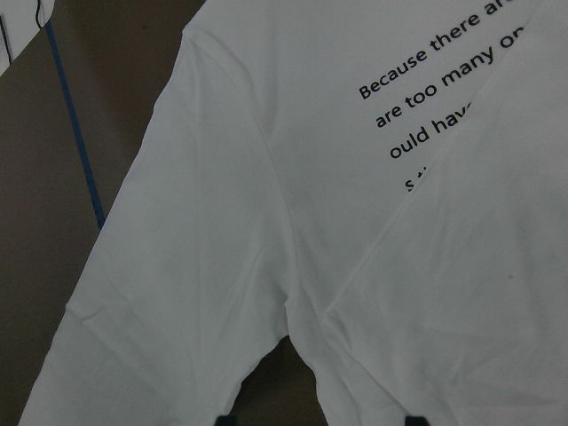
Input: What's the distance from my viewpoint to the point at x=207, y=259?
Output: About 32.0 cm.
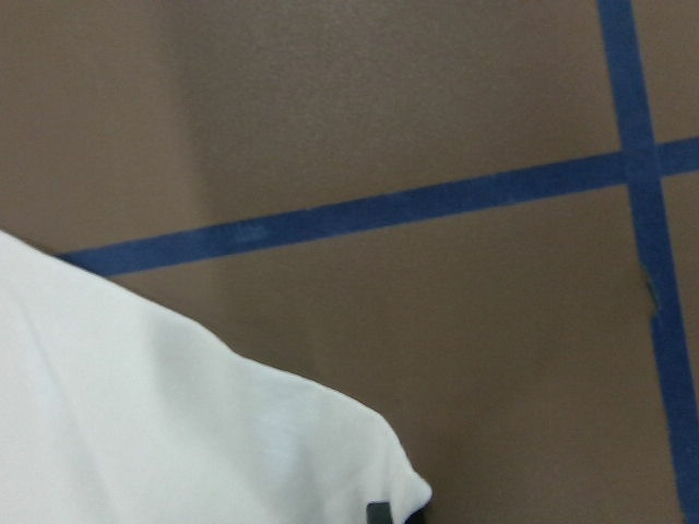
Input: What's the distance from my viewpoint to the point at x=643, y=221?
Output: About 15.6 cm.
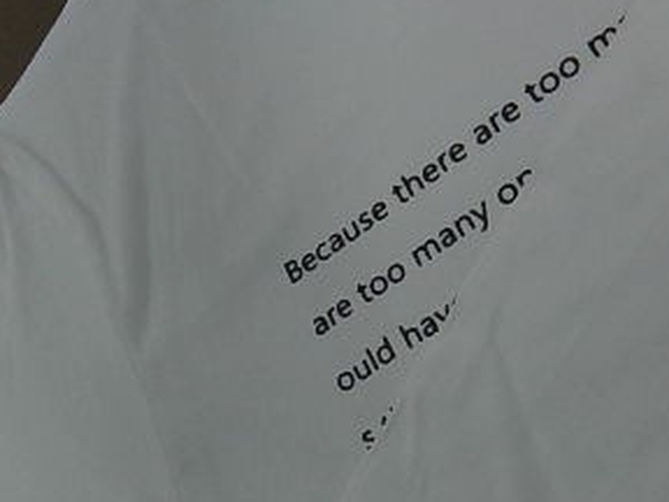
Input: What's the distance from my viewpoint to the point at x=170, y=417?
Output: About 41.5 cm.
